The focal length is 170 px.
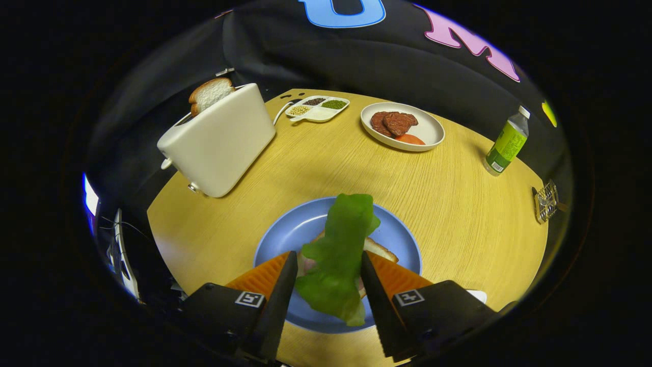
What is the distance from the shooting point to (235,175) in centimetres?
26.7

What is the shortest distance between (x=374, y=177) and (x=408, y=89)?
0.42 m

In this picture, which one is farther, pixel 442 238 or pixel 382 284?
pixel 442 238

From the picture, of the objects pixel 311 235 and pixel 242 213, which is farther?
pixel 242 213

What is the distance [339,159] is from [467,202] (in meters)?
0.26

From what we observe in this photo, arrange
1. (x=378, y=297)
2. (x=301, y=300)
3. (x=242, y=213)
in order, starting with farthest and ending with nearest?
(x=242, y=213)
(x=301, y=300)
(x=378, y=297)

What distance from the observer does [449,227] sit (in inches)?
8.02

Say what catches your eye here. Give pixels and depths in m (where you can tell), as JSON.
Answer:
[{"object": "round blue plate", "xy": [285, 236], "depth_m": 0.202}, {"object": "white toaster", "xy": [219, 140], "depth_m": 0.210}, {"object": "floppy green lettuce leaf", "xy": [340, 250]}]

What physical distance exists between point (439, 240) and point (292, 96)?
0.69 meters

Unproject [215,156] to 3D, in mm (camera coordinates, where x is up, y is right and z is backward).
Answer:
(61, -183, -214)

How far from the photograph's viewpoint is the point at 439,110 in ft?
1.33

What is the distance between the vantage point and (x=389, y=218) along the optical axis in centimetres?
19.9

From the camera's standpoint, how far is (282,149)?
0.34 metres

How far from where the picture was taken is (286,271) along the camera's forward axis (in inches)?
4.28

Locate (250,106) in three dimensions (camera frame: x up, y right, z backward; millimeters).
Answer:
(173, -144, -242)

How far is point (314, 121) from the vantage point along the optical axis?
37.5 centimetres

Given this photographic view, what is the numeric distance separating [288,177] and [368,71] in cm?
49.8

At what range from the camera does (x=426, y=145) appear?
272 mm
